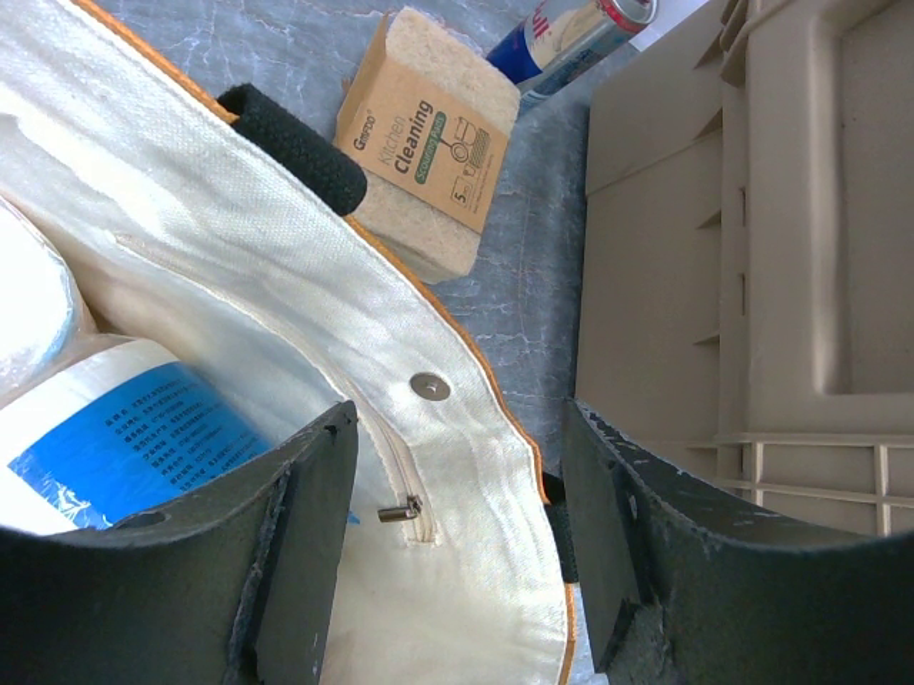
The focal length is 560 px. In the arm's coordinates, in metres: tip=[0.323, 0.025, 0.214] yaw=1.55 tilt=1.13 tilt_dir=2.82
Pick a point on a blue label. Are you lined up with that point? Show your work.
Blue label: at (157, 435)
Where the gripper would land, going straight down: (275, 432)
Offset right in the image ≈ -0.066 m
Offset up in the image ≈ -0.004 m
Image right, in the arm's axes = (cos(yaw), sin(yaw)) = (cos(1.55), sin(1.55)) = (0.021, 1.000)
Image up, in the arm's axes = (-sin(yaw), cos(yaw)) = (-1.000, 0.021)
Move = offset right × image right + offset up × image up = -0.066 × (0.021, 1.000) + (-0.004) × (-1.000, 0.021) = (0.003, -0.066) m
Goal = tip + move = (0.323, 0.025) + (0.003, -0.066) = (0.326, -0.041) m
Length of the move = √(0.003² + (-0.066)²) = 0.066 m
Lined up (within 0.02 m)? 0.066 ≥ 0.02, so no
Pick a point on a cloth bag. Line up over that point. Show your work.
Cloth bag: at (197, 249)
Where the gripper would land, going straight down: (275, 432)
Offset right in the image ≈ -0.063 m
Offset up in the image ≈ 0.044 m
Image right, in the arm's axes = (cos(yaw), sin(yaw)) = (cos(1.55), sin(1.55)) = (0.021, 1.000)
Image up, in the arm's axes = (-sin(yaw), cos(yaw)) = (-1.000, 0.021)
Move = offset right × image right + offset up × image up = -0.063 × (0.021, 1.000) + 0.044 × (-1.000, 0.021) = (-0.045, -0.062) m
Goal = tip + move = (0.323, 0.025) + (-0.045, -0.062) = (0.278, -0.037) m
Length of the move = √((-0.045)² + (-0.062)²) = 0.077 m
Lined up to begin with (within 0.02 m)? 0.077 ≥ 0.02, so no
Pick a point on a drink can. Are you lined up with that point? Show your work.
Drink can: at (566, 36)
Where the gripper would land, going straight down: (275, 432)
Offset right in the image ≈ 0.147 m
Offset up in the image ≈ 0.250 m
Image right, in the arm's axes = (cos(yaw), sin(yaw)) = (cos(1.55), sin(1.55)) = (0.021, 1.000)
Image up, in the arm's axes = (-sin(yaw), cos(yaw)) = (-1.000, 0.021)
Move = offset right × image right + offset up × image up = 0.147 × (0.021, 1.000) + 0.250 × (-1.000, 0.021) = (-0.247, 0.152) m
Goal = tip + move = (0.323, 0.025) + (-0.247, 0.152) = (0.076, 0.177) m
Length of the move = √((-0.247)² + 0.152²) = 0.290 m
Lined up (within 0.02 m)? 0.290 ≥ 0.02, so no
